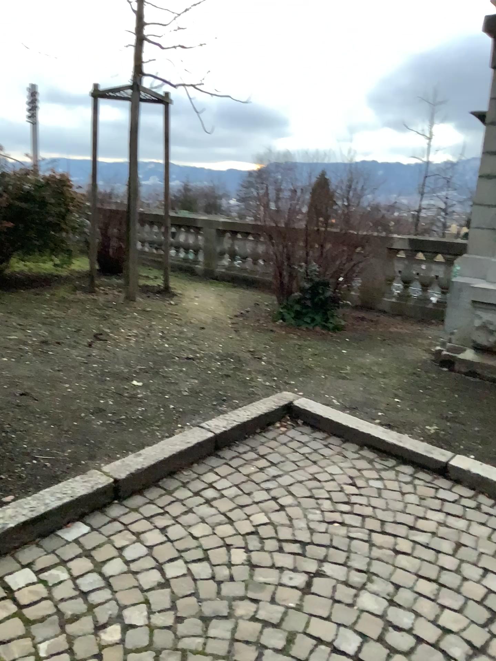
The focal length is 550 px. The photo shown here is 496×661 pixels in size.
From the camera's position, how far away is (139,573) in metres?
2.13

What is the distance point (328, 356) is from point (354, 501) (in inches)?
80.5

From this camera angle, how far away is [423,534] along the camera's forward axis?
249 cm

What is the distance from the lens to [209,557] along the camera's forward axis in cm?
225

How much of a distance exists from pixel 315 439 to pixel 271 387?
2.13 ft

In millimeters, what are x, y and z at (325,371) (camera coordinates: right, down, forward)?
(622, 385, 4328)

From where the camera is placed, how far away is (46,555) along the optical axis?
2.19 m

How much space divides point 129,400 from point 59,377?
1.91 feet

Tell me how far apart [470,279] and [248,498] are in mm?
3030

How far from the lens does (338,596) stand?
6.83 feet

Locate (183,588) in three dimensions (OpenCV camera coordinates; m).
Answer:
(-0.24, 1.01, 2.07)

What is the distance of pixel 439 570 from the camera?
2.26 metres

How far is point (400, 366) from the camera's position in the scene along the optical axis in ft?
14.9

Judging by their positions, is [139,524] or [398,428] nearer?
[139,524]

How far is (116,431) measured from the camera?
309 centimetres

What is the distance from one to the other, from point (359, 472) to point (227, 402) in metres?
1.01

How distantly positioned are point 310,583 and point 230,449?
1.14 metres

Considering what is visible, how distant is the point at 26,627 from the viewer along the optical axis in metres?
1.84

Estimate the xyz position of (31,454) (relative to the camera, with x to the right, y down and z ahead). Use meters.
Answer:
(-1.09, 0.67, 2.77)
